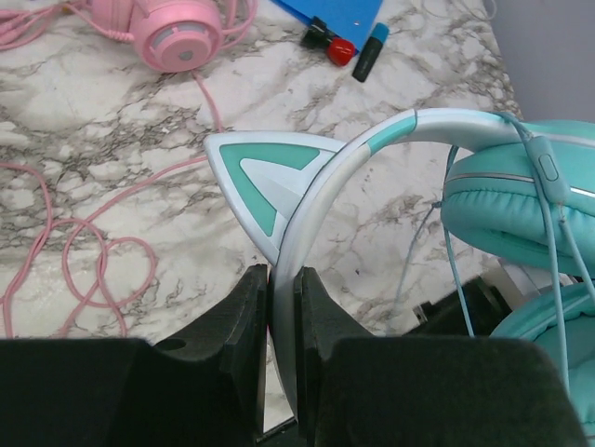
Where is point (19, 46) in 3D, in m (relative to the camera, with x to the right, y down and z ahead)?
(-0.317, -0.205, 0.408)

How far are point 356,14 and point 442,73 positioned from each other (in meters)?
0.19

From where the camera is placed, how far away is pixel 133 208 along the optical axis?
16.99 inches

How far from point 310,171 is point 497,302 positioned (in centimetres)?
20.7

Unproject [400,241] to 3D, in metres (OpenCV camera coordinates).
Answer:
(0.154, 0.021, 0.563)

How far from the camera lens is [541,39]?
0.66 metres

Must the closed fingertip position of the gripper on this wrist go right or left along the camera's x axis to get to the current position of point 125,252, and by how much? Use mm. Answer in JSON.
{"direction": "left", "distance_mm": 197}

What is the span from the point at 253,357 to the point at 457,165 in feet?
0.42

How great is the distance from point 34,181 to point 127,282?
150 millimetres

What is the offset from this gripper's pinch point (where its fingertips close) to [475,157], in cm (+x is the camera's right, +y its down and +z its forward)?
(8.3, -4.9, 0.9)

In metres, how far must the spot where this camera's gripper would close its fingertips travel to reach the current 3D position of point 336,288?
0.38

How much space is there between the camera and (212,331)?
8.1cm

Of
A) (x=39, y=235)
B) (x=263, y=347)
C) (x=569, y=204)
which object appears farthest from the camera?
(x=39, y=235)

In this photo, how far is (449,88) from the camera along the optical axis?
63.9 centimetres

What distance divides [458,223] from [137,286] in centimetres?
37.4

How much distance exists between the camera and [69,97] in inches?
16.53

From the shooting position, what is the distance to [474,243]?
0.575ft

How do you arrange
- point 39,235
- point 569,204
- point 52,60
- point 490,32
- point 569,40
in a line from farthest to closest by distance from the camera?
point 490,32 → point 569,40 → point 52,60 → point 39,235 → point 569,204

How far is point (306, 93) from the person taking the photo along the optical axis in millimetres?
534

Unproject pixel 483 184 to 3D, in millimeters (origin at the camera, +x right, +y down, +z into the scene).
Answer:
(77, -18, 153)

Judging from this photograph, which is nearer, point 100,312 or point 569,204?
point 569,204

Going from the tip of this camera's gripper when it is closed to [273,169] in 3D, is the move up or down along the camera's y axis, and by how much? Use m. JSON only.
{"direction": "up", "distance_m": 0.040}

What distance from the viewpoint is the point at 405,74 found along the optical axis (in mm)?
606

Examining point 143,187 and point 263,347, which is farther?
point 143,187

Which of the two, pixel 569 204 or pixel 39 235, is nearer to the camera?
pixel 569 204

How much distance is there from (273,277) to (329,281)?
38.8 cm

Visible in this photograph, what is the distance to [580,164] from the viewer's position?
0.458 ft
